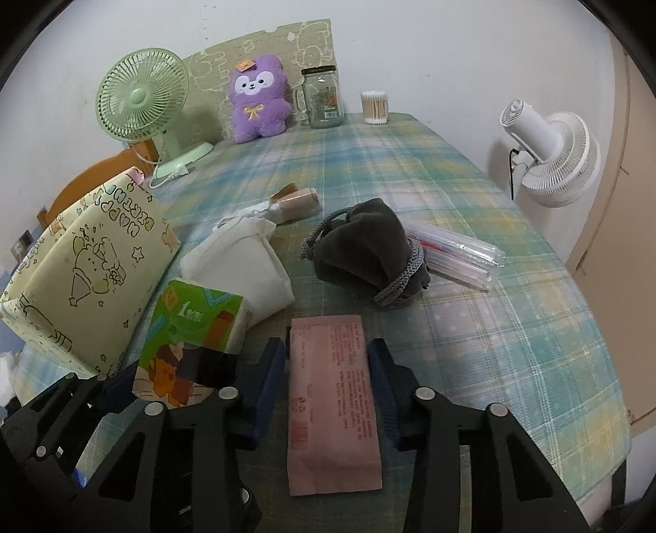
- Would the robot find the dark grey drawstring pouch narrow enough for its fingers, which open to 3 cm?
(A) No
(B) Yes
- A
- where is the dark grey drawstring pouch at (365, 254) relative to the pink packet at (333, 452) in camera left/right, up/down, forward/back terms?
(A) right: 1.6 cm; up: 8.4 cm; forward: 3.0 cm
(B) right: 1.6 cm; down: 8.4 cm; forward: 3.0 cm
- A
